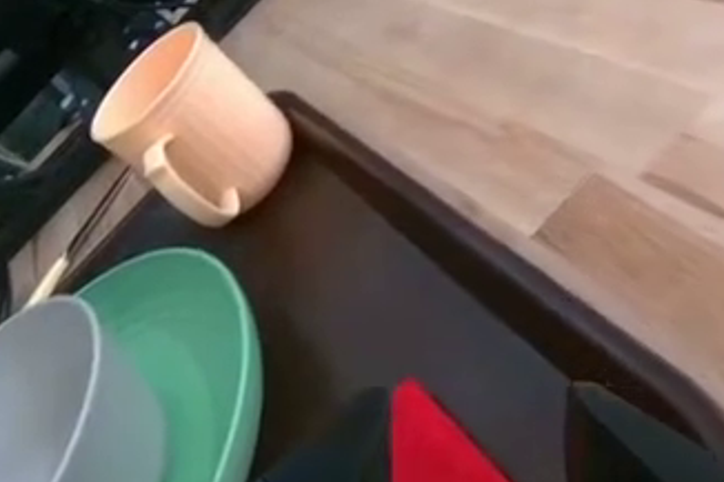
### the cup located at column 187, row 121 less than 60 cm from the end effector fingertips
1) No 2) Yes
2)

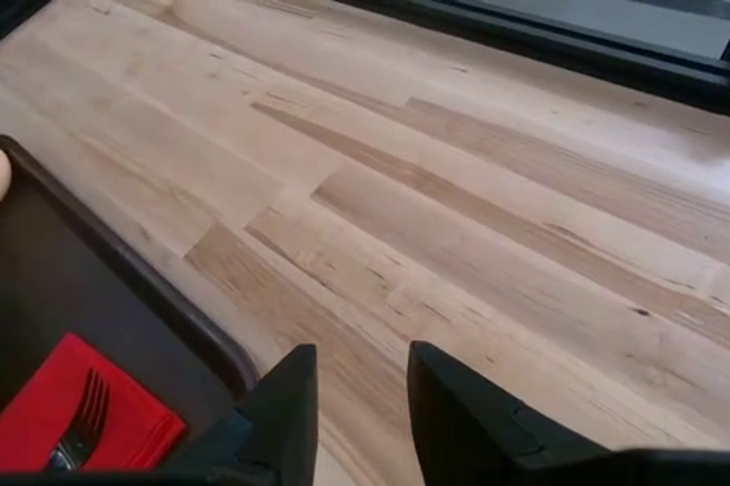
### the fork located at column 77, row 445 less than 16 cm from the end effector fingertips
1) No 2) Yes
1)

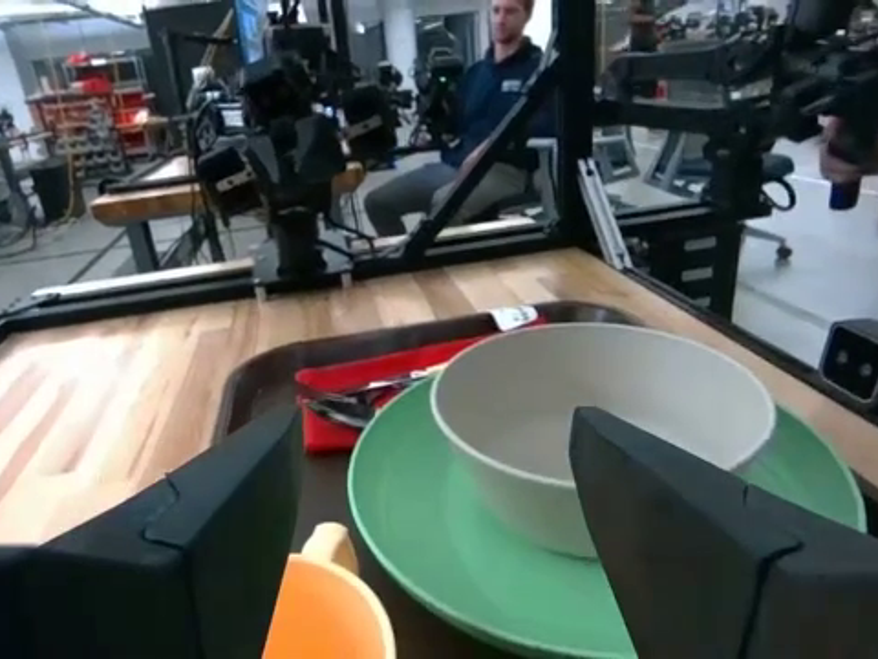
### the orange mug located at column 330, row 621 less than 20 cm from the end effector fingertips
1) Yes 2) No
1)

